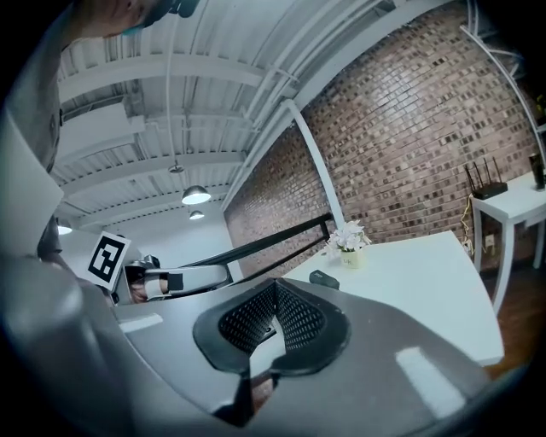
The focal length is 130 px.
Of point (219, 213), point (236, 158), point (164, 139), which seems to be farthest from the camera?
point (219, 213)

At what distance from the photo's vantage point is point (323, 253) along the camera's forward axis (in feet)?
2.619

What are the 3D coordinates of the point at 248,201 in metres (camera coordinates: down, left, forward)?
(-0.382, 0.667, 3.234)

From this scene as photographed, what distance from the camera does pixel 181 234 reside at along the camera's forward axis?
15.152 feet

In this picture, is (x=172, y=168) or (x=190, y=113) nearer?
(x=190, y=113)

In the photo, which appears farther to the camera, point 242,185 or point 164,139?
point 242,185

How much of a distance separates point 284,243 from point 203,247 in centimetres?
427.8

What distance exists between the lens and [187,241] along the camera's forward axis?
15.415 feet

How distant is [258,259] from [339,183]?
296.1 cm

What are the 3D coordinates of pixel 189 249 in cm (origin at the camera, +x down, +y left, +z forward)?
(140.3, 352.9, 469.4)

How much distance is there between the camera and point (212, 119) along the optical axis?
165.9 cm

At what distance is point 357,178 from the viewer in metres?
1.122

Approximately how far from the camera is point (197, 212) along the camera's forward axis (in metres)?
4.106

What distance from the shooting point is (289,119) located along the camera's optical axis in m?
1.569

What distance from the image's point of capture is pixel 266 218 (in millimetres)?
2703

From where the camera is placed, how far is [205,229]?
5.198 m

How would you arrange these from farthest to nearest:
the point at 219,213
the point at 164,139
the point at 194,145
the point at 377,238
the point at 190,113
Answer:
the point at 219,213 > the point at 194,145 > the point at 164,139 > the point at 190,113 > the point at 377,238

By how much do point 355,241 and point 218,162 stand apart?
9.262 ft

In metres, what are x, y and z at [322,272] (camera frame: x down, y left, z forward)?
(0.219, -0.182, 0.457)

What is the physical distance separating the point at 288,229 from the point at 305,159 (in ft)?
3.292

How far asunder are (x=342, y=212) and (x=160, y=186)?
4.189 metres

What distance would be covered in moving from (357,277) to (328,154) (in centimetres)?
131.5

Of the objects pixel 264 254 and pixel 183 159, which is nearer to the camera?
pixel 183 159
